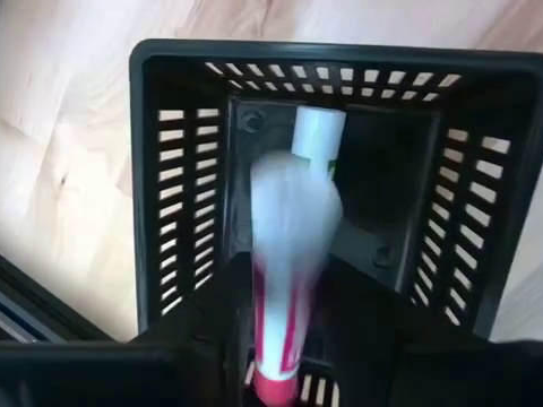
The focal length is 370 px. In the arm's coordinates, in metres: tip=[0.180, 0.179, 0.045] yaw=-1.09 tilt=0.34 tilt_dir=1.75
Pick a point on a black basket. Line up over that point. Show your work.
Black basket: at (451, 111)
Spot straight below the gripper: (317, 220)
Offset right in the image ~ 0.047 m
Offset up in the image ~ 0.045 m
Image right, in the arm's axes = (cos(yaw), sin(yaw)) = (cos(-1.09), sin(-1.09)) = (0.462, -0.887)
Image up, in the arm's axes = (-sin(yaw), cos(yaw)) = (0.887, 0.462)
Move = offset right * image right + offset up * image up = 0.047 * (0.462, -0.887) + 0.045 * (0.887, 0.462) = (0.062, -0.021) m
Goal = tip + move = (0.180, 0.179) + (0.062, -0.021) = (0.242, 0.158) m
Length of the move = sqrt(0.062**2 + (-0.021)**2) = 0.065 m
Already lined up (within 0.02 m)? 0.065 >= 0.02, so no
